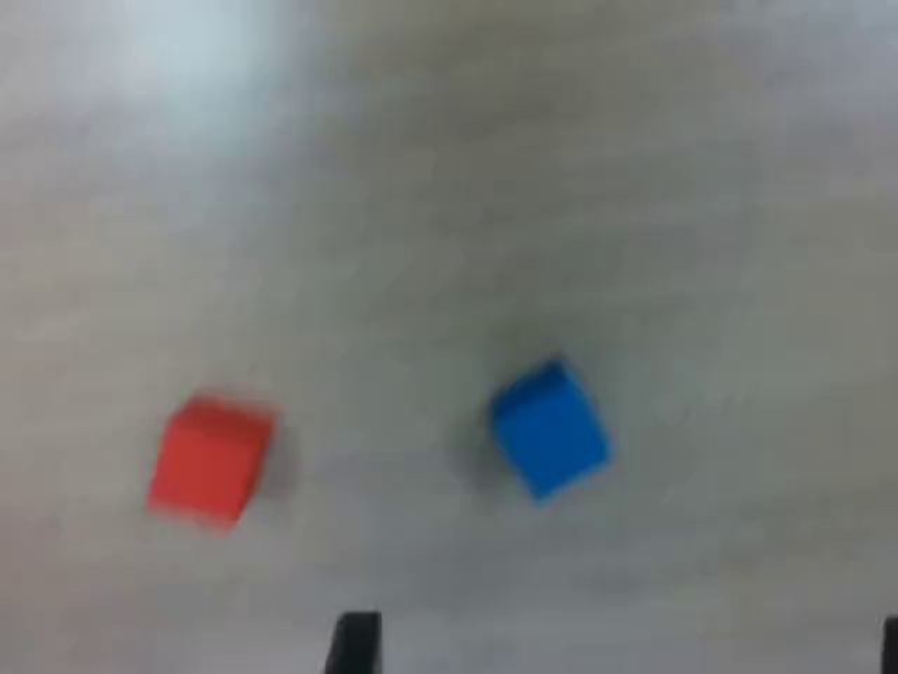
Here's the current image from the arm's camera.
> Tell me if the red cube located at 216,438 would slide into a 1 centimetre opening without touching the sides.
No.
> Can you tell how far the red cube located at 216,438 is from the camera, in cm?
Roughly 23.6 centimetres.
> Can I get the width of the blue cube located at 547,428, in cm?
2.7 centimetres, roughly.
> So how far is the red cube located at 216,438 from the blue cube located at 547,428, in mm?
About 91 millimetres.
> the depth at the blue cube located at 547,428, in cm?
About 23.4 centimetres.
